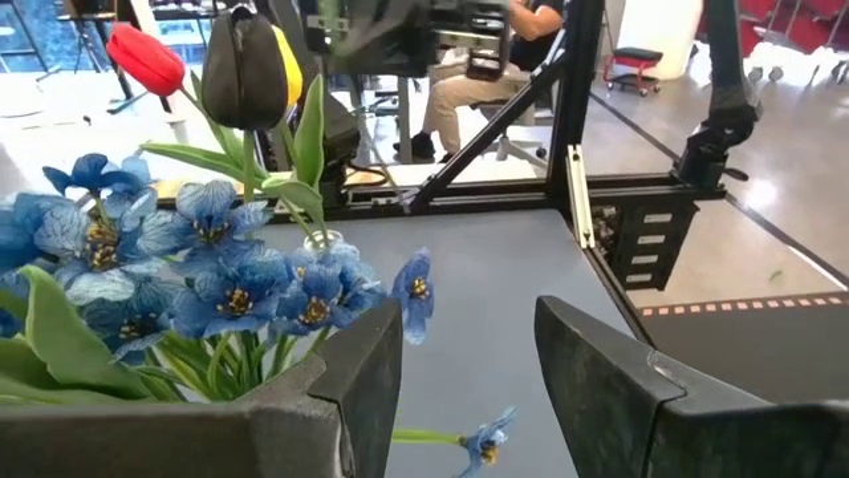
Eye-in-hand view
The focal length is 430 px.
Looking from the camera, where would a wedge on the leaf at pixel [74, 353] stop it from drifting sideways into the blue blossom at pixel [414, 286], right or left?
right

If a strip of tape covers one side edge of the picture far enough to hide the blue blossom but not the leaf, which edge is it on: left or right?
right

